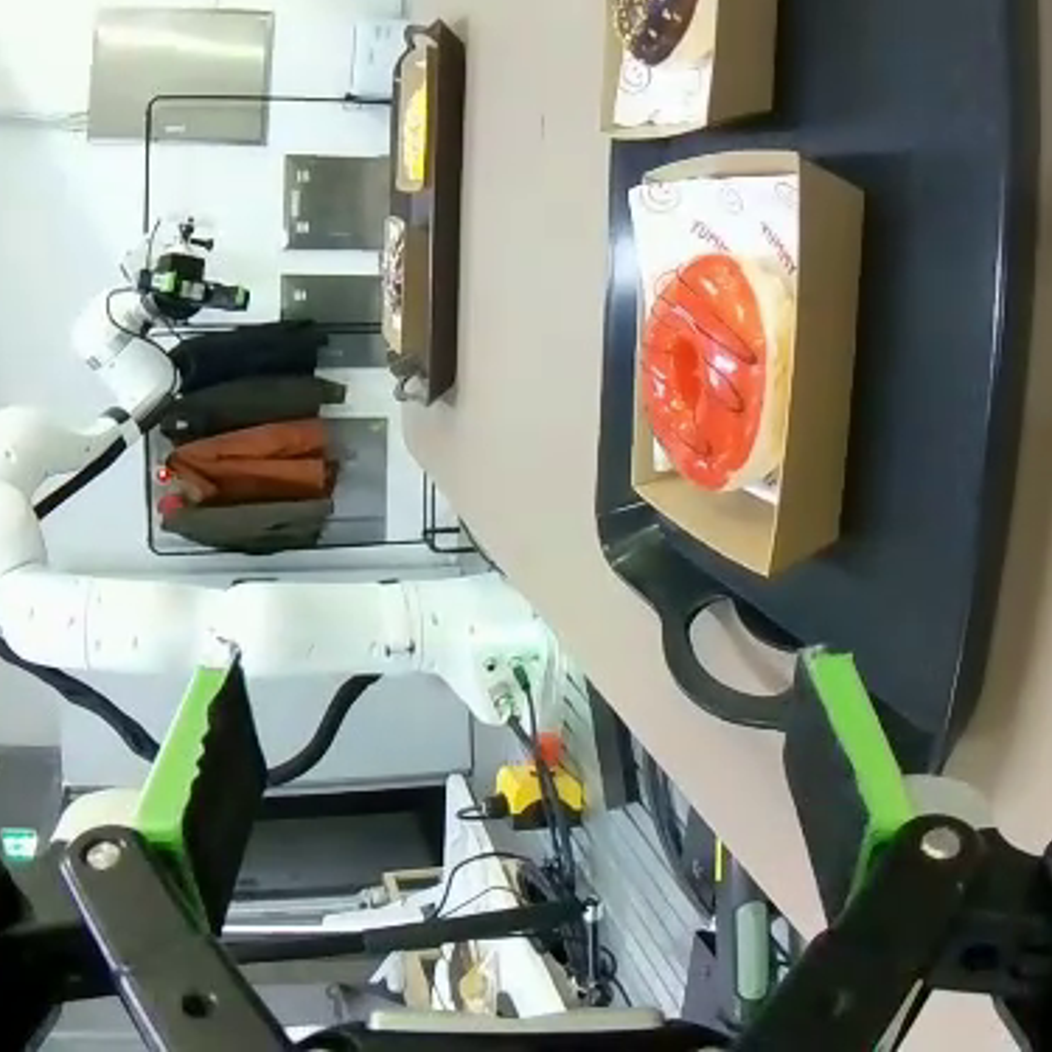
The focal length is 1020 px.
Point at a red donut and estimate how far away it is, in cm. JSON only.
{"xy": [716, 321], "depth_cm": 37.8}
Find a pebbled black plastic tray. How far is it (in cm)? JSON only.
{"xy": [904, 15], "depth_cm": 30.7}
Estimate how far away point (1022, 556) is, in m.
0.271
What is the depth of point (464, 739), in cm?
473.4
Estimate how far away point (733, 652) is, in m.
0.426
